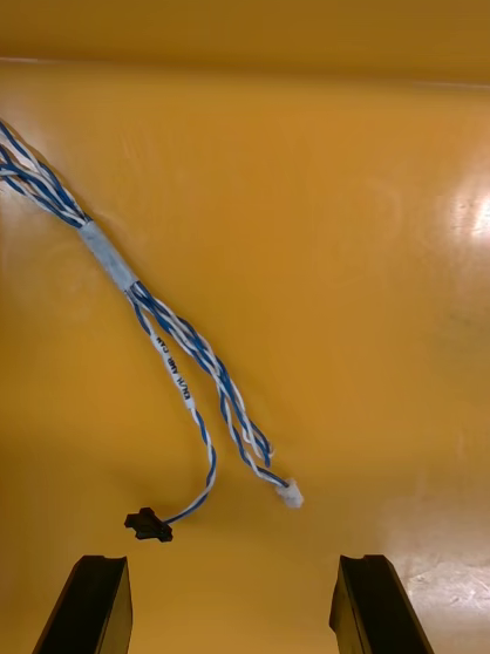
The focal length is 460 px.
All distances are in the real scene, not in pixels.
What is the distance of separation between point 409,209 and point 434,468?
0.260 feet

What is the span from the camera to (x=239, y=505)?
145 mm

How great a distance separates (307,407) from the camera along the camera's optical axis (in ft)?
0.454

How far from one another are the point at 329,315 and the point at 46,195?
8.3cm

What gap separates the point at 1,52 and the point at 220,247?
7.1 centimetres

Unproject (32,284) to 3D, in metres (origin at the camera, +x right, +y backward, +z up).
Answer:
(-0.059, -0.128, 0.012)

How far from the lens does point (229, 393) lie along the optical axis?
5.21 inches

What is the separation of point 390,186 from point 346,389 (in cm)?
5.8

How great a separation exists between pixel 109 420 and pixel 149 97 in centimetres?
9.0

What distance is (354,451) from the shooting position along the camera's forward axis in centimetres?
14.2

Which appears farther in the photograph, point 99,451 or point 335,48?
point 99,451

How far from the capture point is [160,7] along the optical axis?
0.322 feet

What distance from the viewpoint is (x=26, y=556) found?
0.479 ft

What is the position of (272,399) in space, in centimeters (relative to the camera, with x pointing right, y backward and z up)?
(0.8, -13.7, -2.2)

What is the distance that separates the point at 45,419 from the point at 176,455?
4.1 centimetres

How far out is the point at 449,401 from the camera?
5.49 inches

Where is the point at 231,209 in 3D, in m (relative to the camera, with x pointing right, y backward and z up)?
(-0.004, -0.126, 0.032)

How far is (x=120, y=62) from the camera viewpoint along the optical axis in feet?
0.383

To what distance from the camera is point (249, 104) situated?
121 millimetres

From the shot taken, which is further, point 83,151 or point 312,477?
point 312,477
